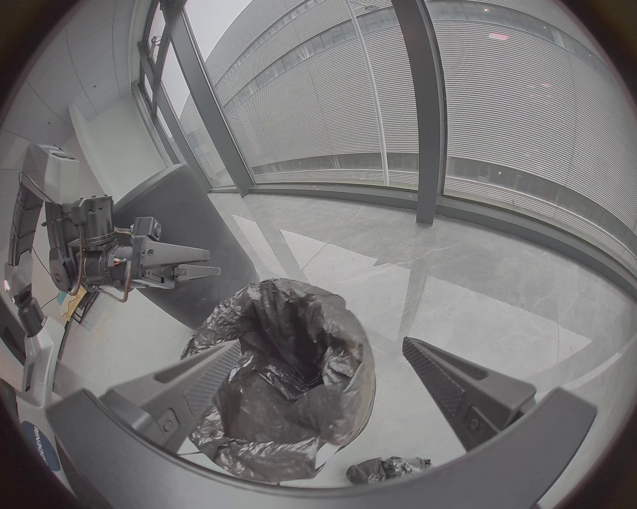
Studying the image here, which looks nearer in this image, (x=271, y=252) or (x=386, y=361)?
(x=386, y=361)

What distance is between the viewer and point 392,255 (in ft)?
1.698

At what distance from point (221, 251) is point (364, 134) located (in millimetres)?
701

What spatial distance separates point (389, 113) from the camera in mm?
493

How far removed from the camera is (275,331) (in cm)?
22.2

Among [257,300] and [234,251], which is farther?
[234,251]

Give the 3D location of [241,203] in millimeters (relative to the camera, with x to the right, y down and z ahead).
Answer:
(-649, -435, 1346)

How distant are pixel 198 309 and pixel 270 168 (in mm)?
1107

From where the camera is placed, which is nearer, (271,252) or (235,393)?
(235,393)

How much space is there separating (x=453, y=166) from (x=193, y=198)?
0.796 m

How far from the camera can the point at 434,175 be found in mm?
445

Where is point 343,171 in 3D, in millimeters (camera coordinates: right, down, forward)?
(130, -431, 821)

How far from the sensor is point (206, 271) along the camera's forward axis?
0.253 meters

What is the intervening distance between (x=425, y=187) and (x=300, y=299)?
1.806ft

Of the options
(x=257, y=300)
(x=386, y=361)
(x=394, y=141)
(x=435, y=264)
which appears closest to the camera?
(x=257, y=300)

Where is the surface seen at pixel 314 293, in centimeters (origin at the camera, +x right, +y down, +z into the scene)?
(-0.5, 4.7, 20.8)

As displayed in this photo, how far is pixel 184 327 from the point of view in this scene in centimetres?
55.8

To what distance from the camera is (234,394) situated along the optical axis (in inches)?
8.72

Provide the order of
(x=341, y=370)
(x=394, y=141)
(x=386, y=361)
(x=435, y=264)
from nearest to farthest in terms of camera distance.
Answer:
(x=341, y=370) < (x=386, y=361) < (x=435, y=264) < (x=394, y=141)

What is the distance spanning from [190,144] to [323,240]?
2.611m

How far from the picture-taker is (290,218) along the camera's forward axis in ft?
2.905

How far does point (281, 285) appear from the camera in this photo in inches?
8.63

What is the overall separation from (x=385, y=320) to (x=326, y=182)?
81.1 cm
